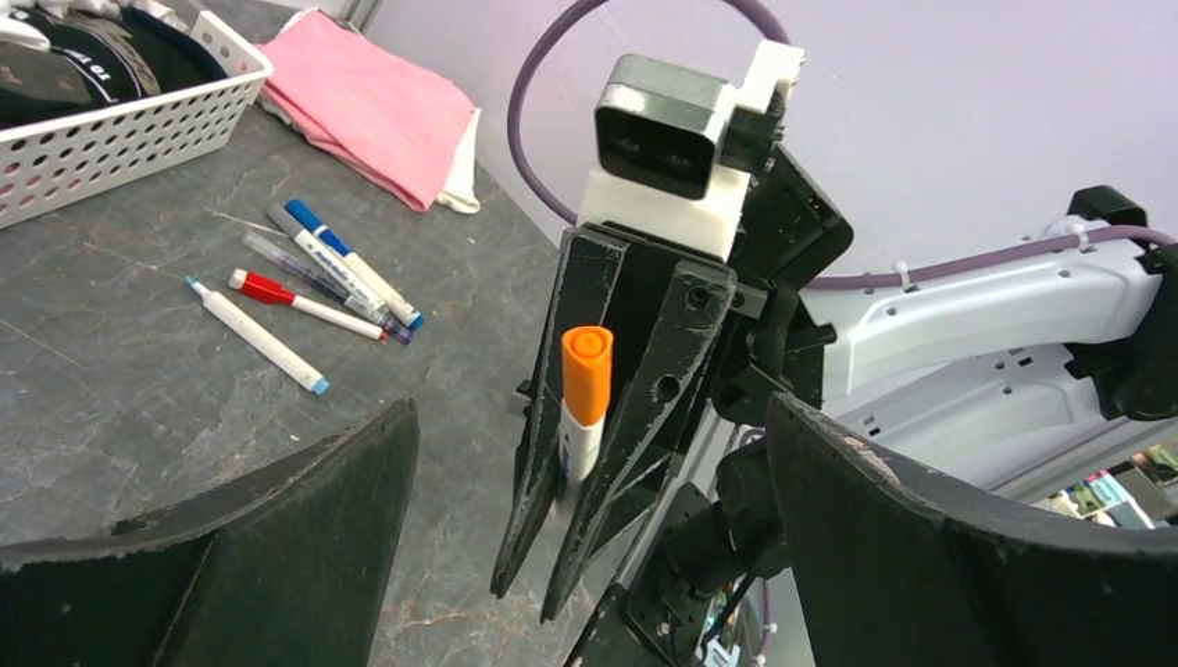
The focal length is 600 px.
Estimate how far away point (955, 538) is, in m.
0.070
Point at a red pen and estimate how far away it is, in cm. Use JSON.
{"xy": [252, 284], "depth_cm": 40.6}
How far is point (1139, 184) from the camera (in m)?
0.585
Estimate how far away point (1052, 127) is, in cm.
59.4
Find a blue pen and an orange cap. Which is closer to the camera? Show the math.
Blue pen: pixel (300, 211), depth: about 48.0 cm
Orange cap: pixel (586, 341), depth: about 14.8 cm
Compare the depths: 14.8 < 48.0
Closer to the camera: orange cap
